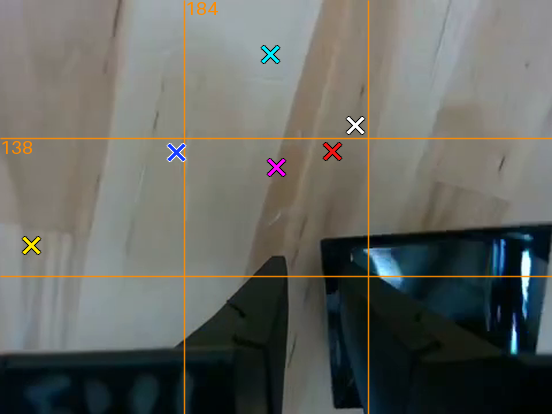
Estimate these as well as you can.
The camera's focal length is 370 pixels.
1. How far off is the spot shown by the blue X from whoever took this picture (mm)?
Roughly 96 mm from the viewpoint.
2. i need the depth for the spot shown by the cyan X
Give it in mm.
Estimated at 95 mm.
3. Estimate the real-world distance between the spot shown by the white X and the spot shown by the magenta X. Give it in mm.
Close to 26 mm.
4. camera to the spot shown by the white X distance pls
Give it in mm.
The spot shown by the white X sits about 107 mm away.
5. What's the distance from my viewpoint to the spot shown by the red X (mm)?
It's roughly 108 mm from the lens.
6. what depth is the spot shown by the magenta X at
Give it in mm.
Depth: 105 mm.
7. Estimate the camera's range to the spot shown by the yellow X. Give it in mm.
About 94 mm.
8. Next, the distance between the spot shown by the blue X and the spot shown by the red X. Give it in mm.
~44 mm
